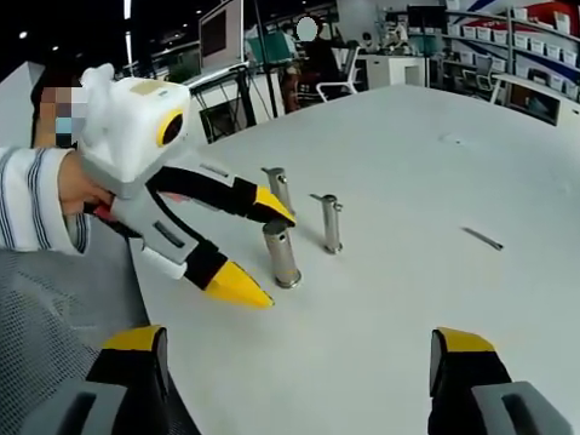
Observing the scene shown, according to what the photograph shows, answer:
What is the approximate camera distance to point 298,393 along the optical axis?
15.3cm

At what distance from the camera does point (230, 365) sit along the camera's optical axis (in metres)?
0.18

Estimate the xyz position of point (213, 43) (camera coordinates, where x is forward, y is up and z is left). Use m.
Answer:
(0.723, 0.614, 0.265)

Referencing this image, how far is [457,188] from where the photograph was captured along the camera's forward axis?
0.31 metres

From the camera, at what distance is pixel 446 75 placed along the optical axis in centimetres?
381.8

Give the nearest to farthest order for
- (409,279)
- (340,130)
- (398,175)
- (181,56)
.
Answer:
(409,279), (398,175), (340,130), (181,56)

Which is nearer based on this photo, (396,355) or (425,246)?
(396,355)

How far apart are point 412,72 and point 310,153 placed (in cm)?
384.3

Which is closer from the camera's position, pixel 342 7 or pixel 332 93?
pixel 332 93

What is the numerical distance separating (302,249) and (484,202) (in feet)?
0.84

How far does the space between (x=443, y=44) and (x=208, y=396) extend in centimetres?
608.5

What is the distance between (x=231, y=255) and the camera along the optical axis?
28.3 cm

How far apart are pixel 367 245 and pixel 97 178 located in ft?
0.82

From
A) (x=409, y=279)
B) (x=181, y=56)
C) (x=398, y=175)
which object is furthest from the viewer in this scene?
(x=181, y=56)

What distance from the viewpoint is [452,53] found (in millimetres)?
3650

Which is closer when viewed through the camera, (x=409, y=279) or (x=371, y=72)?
(x=409, y=279)

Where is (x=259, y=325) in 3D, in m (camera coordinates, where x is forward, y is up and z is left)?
(0.206, -0.092, 0.026)

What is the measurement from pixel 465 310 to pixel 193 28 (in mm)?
5848

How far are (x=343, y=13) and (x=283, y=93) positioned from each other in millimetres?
4398

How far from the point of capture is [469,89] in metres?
3.42

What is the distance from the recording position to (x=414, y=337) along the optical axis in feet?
0.56

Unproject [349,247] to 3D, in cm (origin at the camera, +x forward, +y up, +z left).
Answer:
(26.2, -3.1, -6.2)

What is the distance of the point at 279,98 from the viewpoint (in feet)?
6.94
